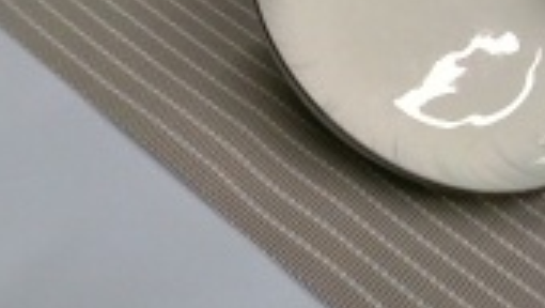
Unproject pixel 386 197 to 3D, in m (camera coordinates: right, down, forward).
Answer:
(0.043, 0.017, 0.270)

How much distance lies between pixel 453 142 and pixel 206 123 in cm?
10.0

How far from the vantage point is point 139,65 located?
0.29m

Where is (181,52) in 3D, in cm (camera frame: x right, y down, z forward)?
(-4.0, -4.4, 29.9)

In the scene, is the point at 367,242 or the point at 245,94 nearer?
the point at 367,242

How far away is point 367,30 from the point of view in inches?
11.83

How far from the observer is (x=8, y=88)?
0.857 ft

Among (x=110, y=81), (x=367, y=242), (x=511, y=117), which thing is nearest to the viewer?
(x=367, y=242)

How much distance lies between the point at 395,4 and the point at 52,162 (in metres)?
0.16

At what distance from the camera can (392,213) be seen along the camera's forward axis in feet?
0.87

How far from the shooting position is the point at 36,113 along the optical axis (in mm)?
255

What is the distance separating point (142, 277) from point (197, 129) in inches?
2.80

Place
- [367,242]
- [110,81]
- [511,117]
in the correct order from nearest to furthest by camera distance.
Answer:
1. [367,242]
2. [110,81]
3. [511,117]

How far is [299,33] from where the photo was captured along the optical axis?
0.28 m

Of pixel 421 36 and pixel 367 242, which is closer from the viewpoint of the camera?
pixel 367 242

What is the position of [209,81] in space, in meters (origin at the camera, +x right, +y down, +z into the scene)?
(-0.027, -0.030, 0.291)

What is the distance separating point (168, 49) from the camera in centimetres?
29.8

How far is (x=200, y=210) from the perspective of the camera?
0.24 meters

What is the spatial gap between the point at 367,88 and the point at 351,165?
0.03 m

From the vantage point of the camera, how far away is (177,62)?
294 millimetres

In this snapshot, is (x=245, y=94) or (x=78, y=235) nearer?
(x=78, y=235)

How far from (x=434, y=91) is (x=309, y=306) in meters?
0.12

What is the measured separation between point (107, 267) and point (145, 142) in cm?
5.7
